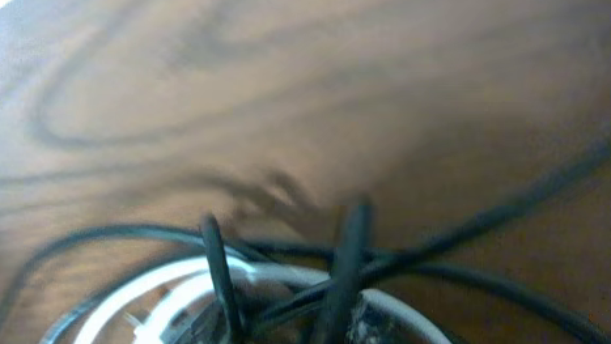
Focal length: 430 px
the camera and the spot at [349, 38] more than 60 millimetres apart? yes
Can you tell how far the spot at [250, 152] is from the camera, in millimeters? 159
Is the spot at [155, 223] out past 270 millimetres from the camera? no
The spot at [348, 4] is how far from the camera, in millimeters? 157
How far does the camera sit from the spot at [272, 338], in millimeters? 128
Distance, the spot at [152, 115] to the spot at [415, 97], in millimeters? 114
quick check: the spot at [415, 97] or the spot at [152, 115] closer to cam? spot at [415, 97]
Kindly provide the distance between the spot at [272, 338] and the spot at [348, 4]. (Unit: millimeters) 118
